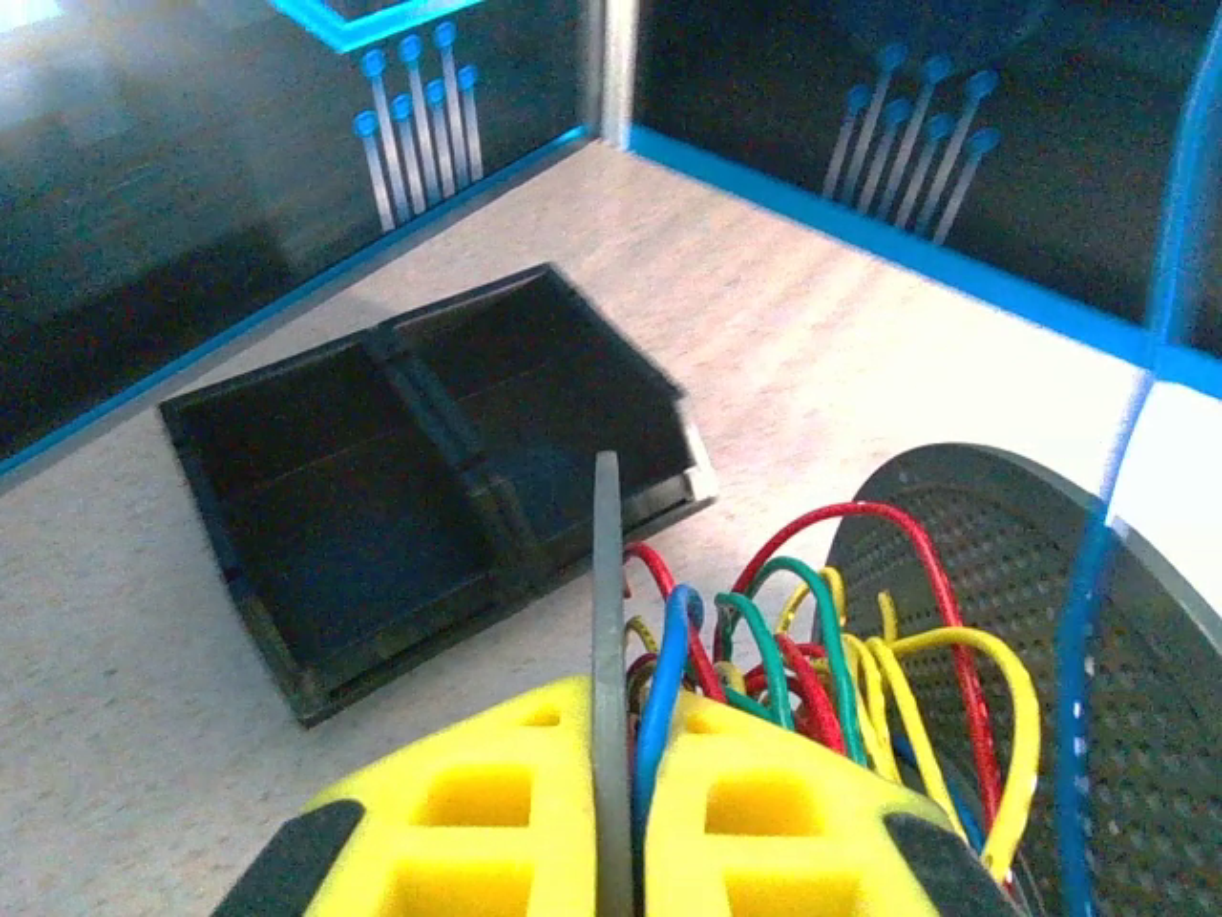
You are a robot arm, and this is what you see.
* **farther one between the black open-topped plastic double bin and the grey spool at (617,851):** The black open-topped plastic double bin
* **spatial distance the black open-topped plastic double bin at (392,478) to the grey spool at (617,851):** 407 millimetres
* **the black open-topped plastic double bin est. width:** 238 millimetres
